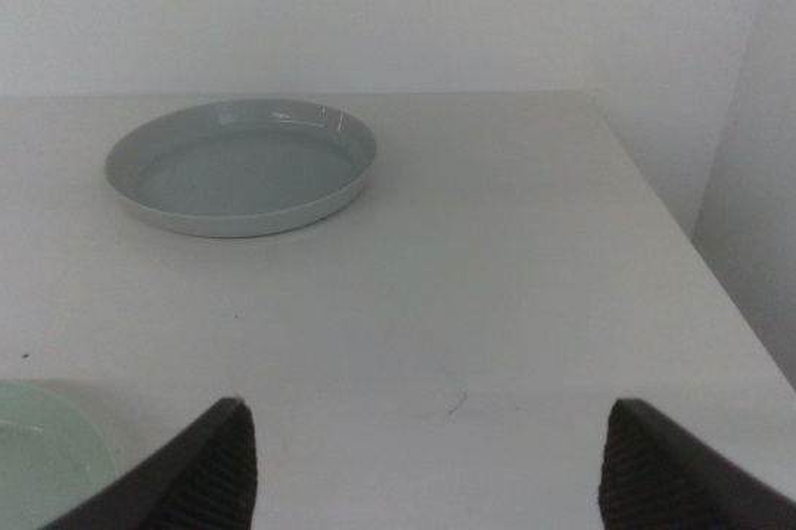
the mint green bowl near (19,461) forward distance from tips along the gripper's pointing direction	13.3 cm
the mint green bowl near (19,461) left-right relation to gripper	Left
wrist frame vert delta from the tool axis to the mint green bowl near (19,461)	Down: 10.4 cm
